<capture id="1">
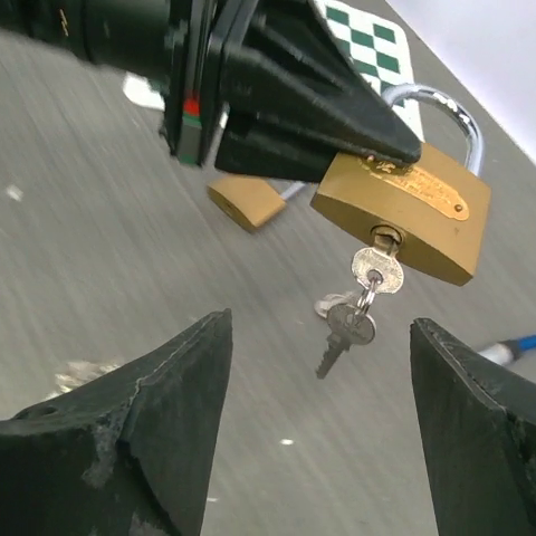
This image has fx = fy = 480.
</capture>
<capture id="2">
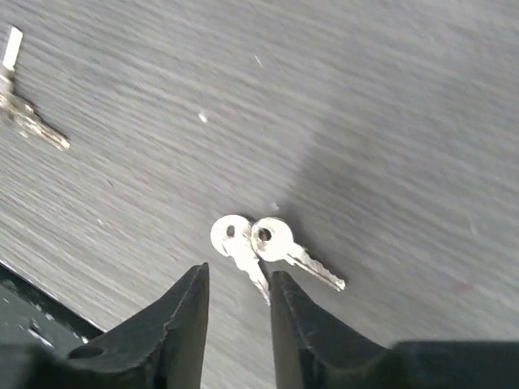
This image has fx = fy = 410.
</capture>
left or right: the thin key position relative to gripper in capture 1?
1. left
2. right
2
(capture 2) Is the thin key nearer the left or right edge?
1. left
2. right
1
